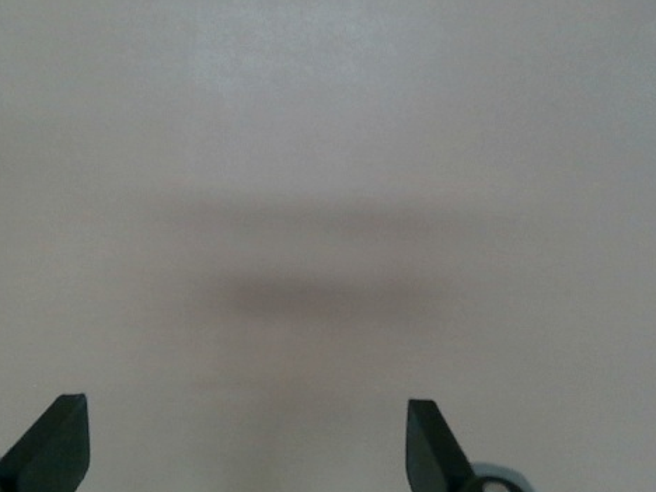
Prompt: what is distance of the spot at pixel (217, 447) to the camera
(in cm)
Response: Depth: 63.7 centimetres.

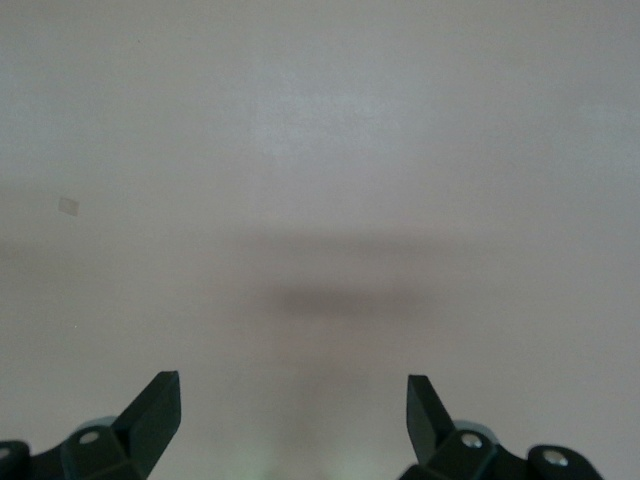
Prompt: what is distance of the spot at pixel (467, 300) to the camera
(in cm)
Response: Depth: 58.9 centimetres.

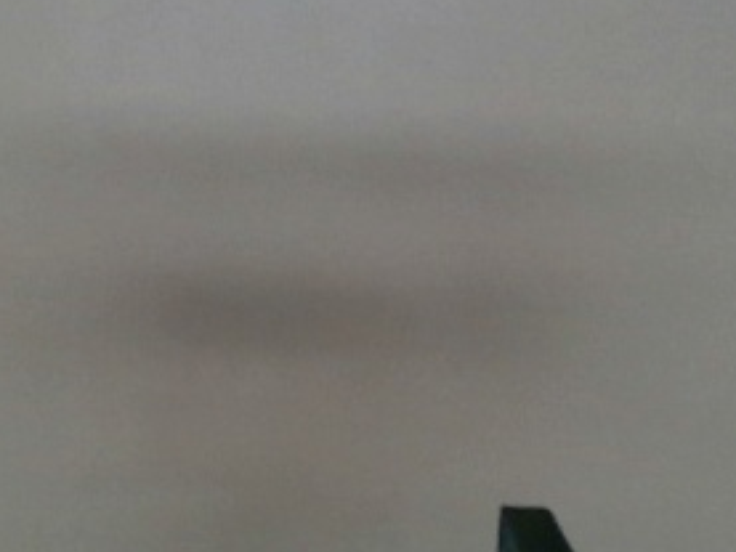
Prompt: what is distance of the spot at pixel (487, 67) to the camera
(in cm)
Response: Depth: 56.7 centimetres.

